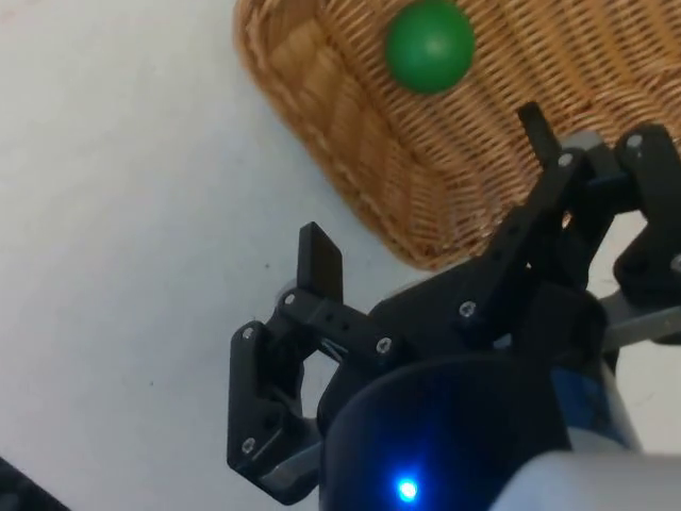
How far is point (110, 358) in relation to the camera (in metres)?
0.504

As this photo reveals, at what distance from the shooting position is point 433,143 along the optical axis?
0.374 meters

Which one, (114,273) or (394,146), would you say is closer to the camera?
(394,146)

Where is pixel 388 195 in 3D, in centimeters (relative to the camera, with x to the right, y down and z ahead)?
(2.6, -4.0, 35.8)

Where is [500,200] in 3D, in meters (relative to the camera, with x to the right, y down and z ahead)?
(0.090, -0.038, 0.371)

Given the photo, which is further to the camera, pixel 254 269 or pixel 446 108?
pixel 254 269

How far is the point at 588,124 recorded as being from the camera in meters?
0.357

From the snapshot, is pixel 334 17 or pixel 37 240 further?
pixel 37 240

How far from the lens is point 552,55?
343 mm

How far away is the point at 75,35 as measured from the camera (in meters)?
0.353

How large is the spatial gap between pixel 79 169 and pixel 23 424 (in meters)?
0.269

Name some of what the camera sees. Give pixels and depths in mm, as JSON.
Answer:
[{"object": "ball", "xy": [429, 44], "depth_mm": 316}, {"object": "basket", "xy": [351, 138], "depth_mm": 339}]

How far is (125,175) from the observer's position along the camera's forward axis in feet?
1.327

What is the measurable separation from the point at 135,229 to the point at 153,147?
65 mm

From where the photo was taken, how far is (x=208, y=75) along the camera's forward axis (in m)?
0.363

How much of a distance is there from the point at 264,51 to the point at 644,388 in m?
0.401

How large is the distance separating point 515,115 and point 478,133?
0.022 meters

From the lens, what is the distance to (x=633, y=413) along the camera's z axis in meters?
0.534
